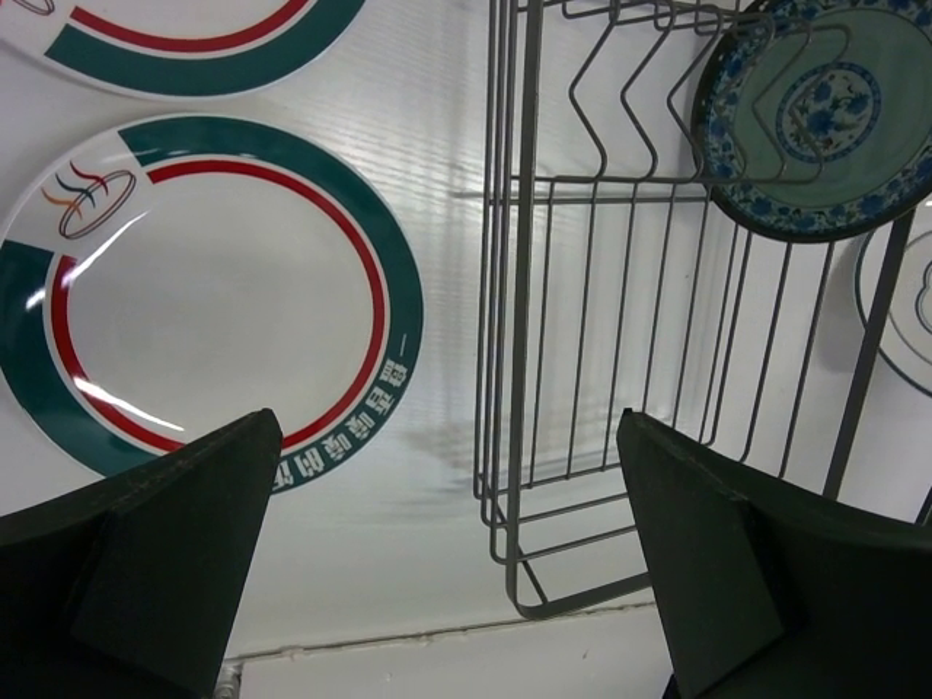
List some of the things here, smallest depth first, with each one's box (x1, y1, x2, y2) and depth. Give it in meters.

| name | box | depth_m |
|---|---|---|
| white plate with green rim | [0, 0, 364, 99] | 0.250 |
| white plate with green rim | [0, 115, 424, 491] | 0.283 |
| blue floral plate | [692, 0, 932, 242] | 0.332 |
| metal wire dish rack | [473, 0, 913, 619] | 0.388 |

